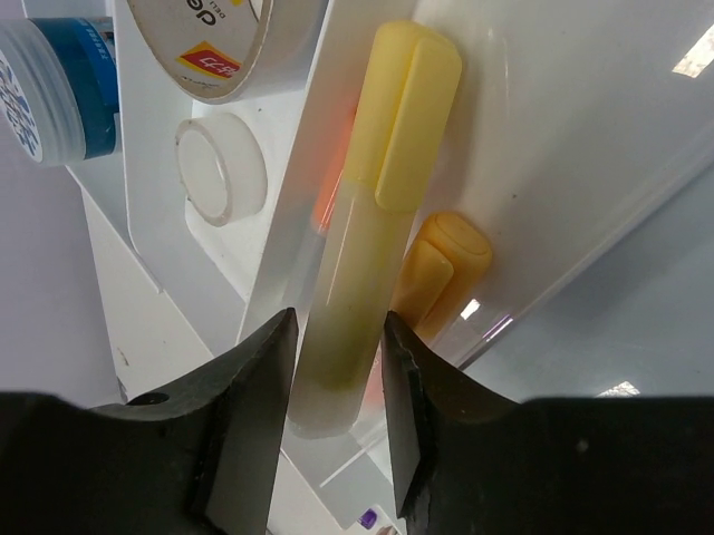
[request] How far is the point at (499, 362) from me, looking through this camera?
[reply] 14.8 cm, roughly.
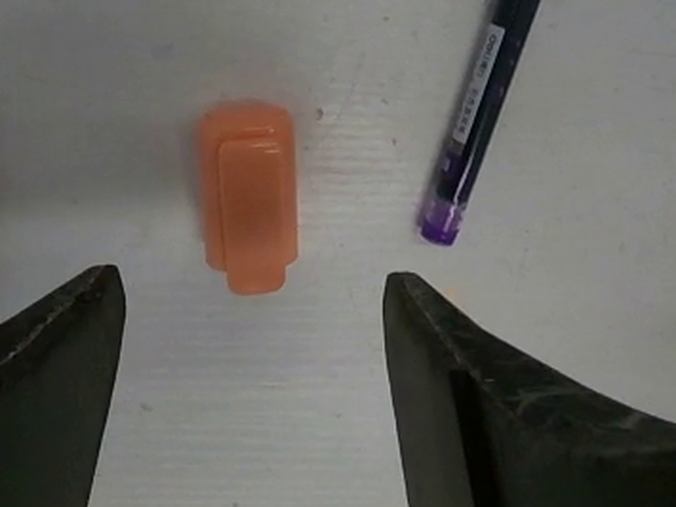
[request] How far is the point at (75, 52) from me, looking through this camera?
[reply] 16.6 cm, roughly.
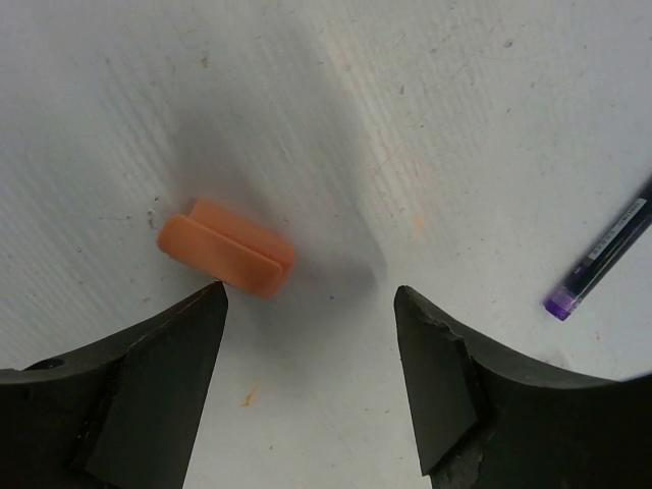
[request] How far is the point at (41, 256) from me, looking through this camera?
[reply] 14.1 cm, roughly.
